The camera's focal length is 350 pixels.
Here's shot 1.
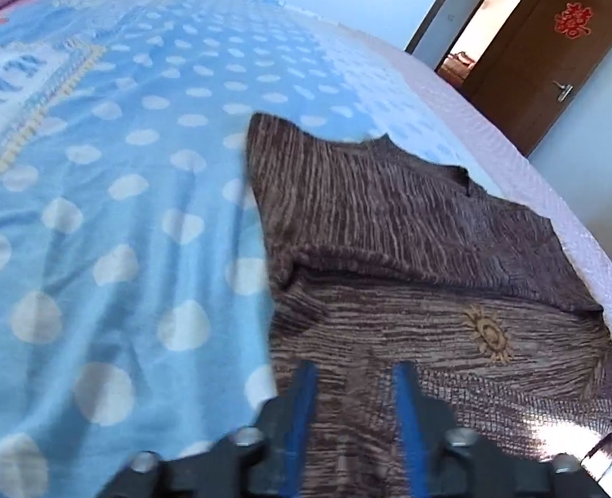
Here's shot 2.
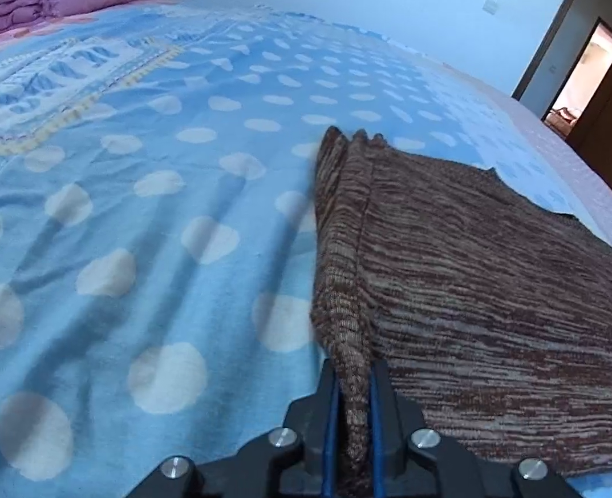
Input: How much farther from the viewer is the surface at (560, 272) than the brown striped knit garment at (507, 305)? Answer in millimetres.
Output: 41 millimeters.
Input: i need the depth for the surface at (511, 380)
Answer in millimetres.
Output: 125 millimeters.
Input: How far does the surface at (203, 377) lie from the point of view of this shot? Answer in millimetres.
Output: 114 millimeters.
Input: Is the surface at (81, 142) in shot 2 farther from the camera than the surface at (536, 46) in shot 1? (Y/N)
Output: N.
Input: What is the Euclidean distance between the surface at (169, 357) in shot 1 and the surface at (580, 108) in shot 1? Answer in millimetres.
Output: 2671 millimeters.
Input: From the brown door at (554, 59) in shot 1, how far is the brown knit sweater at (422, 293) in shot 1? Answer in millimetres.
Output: 2675 millimeters.
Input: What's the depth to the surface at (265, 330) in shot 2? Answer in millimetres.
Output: 137 millimeters.
